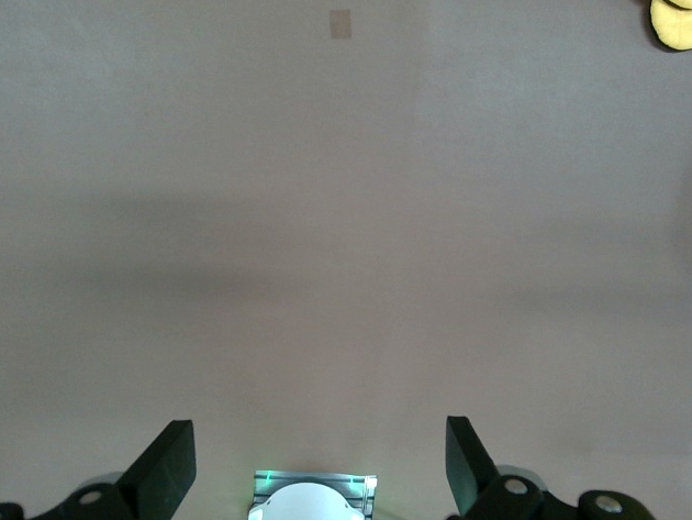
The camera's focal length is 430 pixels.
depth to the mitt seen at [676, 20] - 0.474 metres
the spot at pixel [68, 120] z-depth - 0.511 metres
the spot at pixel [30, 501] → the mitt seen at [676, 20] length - 1.111 metres
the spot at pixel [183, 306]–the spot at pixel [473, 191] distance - 0.416 metres
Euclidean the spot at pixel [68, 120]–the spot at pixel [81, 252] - 0.165 metres
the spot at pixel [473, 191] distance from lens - 0.543 metres
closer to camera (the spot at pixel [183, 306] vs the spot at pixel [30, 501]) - The spot at pixel [183, 306]
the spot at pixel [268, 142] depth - 0.520 metres
